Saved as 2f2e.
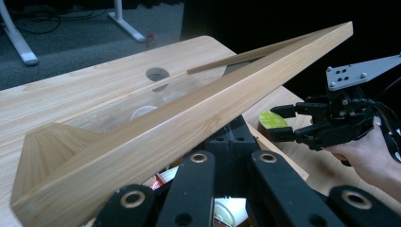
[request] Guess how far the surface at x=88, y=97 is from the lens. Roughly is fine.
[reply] approx. 36 centimetres
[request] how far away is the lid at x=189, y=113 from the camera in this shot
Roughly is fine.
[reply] approx. 7 centimetres
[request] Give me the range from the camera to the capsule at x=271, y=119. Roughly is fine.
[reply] approx. 35 centimetres
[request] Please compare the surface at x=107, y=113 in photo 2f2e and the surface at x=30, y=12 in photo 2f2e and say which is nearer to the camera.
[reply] the surface at x=107, y=113 in photo 2f2e
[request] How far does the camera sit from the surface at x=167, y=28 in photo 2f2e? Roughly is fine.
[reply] approx. 195 centimetres
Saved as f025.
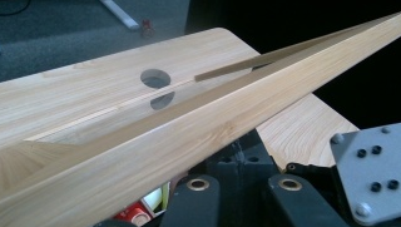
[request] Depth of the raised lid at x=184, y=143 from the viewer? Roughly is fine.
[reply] approx. 8 centimetres
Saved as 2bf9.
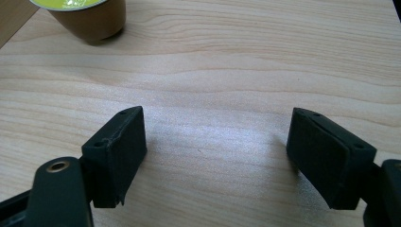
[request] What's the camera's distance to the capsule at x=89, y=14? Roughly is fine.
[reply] approx. 11 centimetres
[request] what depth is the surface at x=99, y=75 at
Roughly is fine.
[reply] approx. 13 centimetres
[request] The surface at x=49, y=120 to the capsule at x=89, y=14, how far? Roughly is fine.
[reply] approx. 6 centimetres
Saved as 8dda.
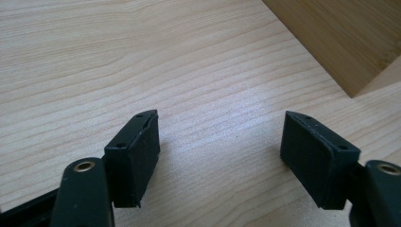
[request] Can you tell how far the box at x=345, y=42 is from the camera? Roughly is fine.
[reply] approx. 12 centimetres
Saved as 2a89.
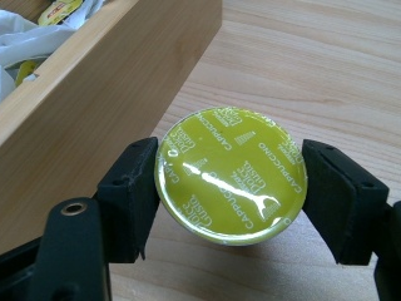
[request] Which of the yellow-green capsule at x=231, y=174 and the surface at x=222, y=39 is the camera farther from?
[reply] the surface at x=222, y=39
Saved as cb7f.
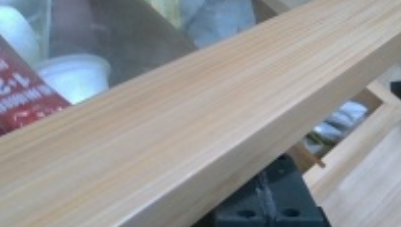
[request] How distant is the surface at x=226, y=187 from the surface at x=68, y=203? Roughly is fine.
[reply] approx. 3 centimetres
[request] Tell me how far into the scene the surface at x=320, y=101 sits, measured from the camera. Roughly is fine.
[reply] approx. 10 centimetres
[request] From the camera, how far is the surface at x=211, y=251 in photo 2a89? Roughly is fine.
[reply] approx. 13 centimetres
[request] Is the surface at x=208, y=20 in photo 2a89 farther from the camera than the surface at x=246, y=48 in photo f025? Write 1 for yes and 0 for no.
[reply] 0
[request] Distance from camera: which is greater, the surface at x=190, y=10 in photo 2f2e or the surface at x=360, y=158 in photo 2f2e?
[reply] the surface at x=190, y=10 in photo 2f2e
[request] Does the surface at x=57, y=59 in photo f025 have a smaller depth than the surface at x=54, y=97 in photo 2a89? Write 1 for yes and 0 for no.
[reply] 0
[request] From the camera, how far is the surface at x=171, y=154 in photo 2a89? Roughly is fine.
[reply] approx. 9 centimetres
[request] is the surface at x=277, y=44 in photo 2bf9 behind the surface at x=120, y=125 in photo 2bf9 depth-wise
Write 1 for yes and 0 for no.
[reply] 1
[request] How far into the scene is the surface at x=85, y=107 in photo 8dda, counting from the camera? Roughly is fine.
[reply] approx. 12 centimetres
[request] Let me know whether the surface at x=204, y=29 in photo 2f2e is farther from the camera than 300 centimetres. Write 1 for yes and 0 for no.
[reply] 0
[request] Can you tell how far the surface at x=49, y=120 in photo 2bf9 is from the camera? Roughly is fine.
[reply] approx. 11 centimetres
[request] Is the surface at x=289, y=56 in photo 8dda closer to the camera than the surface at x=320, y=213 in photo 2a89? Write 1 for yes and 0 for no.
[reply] 0
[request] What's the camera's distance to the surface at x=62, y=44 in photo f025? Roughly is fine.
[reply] approx. 147 centimetres
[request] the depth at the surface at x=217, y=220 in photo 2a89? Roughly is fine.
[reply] approx. 8 centimetres
